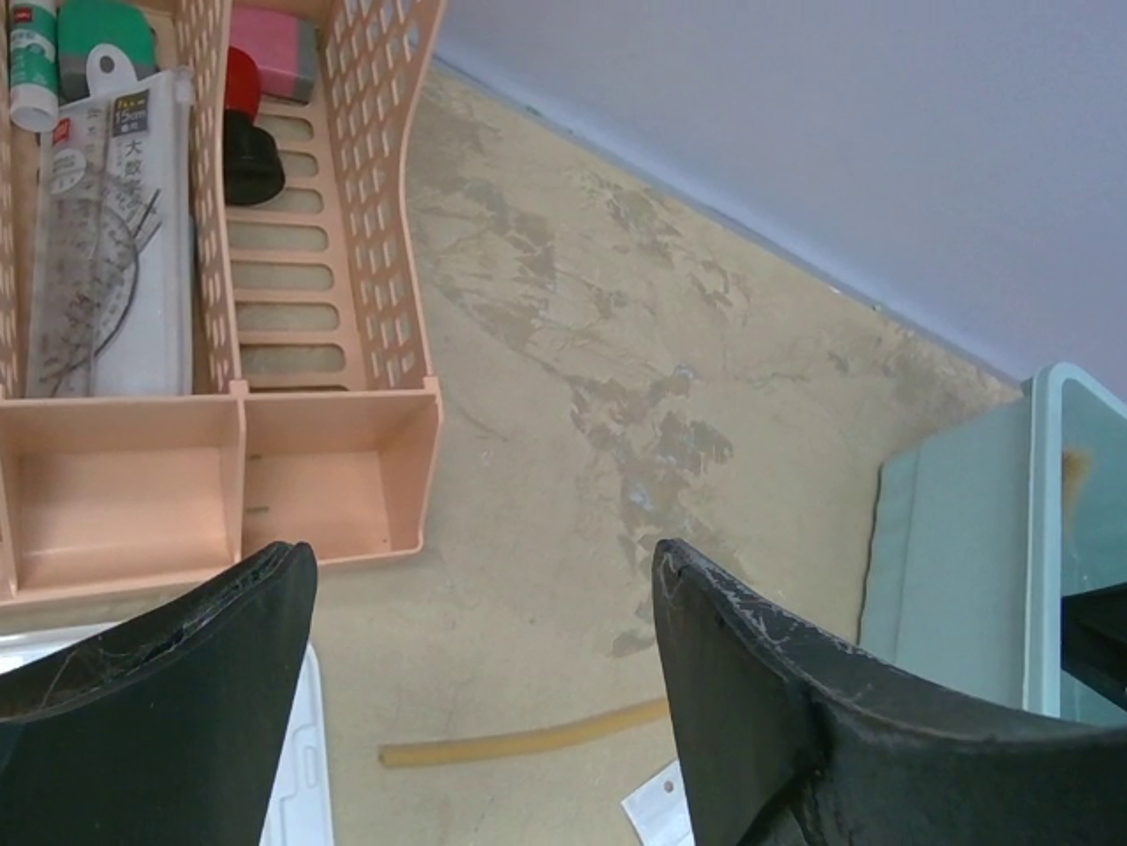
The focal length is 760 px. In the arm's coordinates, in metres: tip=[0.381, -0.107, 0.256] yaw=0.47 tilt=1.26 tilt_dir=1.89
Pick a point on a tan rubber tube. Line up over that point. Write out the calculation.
Tan rubber tube: pixel (562, 735)
Going straight down, the gripper lands at: (270, 663)
Error right in the image ≈ 0.154 m
Error up in the image ≈ -0.030 m
Image right, in the arm's axes = (cos(yaw), sin(yaw)) = (cos(0.47), sin(0.47)) = (0.892, 0.453)
Image up, in the arm's axes = (-sin(yaw), cos(yaw)) = (-0.453, 0.892)
Move = error right × image right + error up × image up = 0.154 × (0.892, 0.453) + (-0.030) × (-0.453, 0.892) = (0.151, 0.043) m
New position = tip + move = (0.381, -0.107) + (0.151, 0.043) = (0.532, -0.064) m
Length of the move = √(0.151² + 0.043²) = 0.157 m
Lined up to begin with (within 0.02 m)? 0.157 ≥ 0.02, so no
